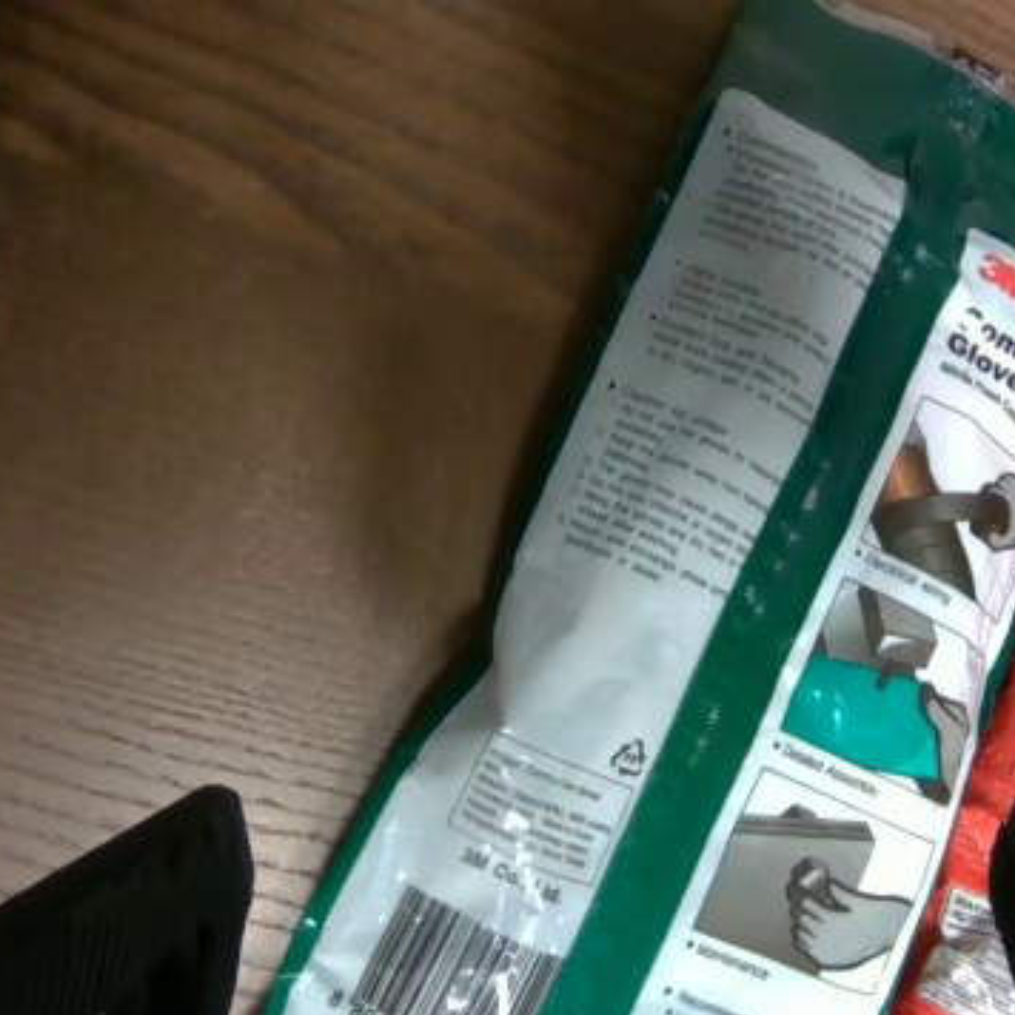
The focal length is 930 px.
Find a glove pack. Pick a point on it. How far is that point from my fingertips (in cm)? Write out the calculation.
Where the fingertips would meet: at (601, 842), depth ≈ 9.5 cm
Glove pack: at (779, 574), depth ≈ 20.1 cm
Forward = object depth - fingertip depth = 20.1 - 9.5 = 10.6 cm
Right of the fingertips ≈ 3.8 cm
Down from the fingertips ≈ -2.1 cm
Total distance = √(forward² + right² + down²) = √(10.6² + 3.8² + (-2.1)²) = 11.5 cm
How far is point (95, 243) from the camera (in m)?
0.206
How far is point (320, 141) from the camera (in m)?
0.216
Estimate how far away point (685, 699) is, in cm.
19.5
